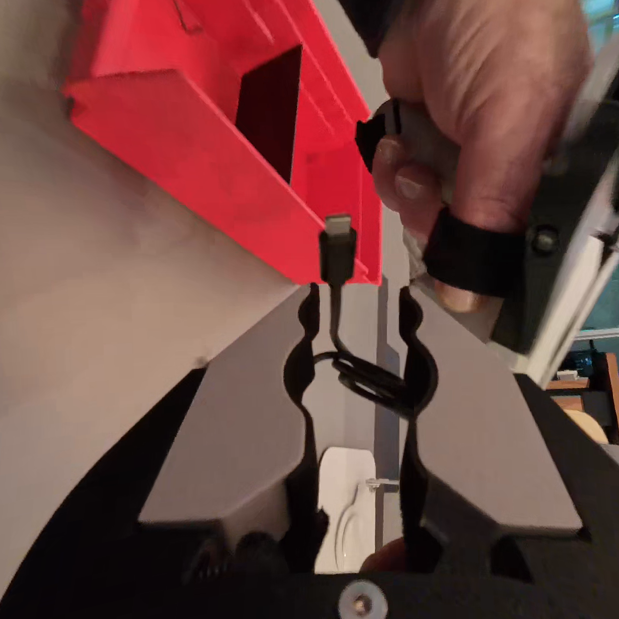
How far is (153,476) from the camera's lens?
7.2 cm

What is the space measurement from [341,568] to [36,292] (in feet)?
1.408

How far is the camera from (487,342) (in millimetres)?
129

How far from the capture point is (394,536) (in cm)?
63.3

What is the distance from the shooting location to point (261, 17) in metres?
0.394

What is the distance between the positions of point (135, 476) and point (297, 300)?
0.064 metres

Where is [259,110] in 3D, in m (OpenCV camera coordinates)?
(-0.043, -0.190, 0.409)

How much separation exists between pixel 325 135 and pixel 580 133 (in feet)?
1.466

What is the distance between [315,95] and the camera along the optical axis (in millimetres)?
466

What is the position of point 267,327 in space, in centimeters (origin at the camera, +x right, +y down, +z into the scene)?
(-1.0, 0.5, 11.1)

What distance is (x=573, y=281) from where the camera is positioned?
0.367ft

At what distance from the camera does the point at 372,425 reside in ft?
2.042

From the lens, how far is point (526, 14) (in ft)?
0.378

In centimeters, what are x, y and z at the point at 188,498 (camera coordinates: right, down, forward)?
(-1.9, 3.1, 6.8)

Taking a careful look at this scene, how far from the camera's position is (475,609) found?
0.149 feet

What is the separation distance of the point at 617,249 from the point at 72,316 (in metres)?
0.288
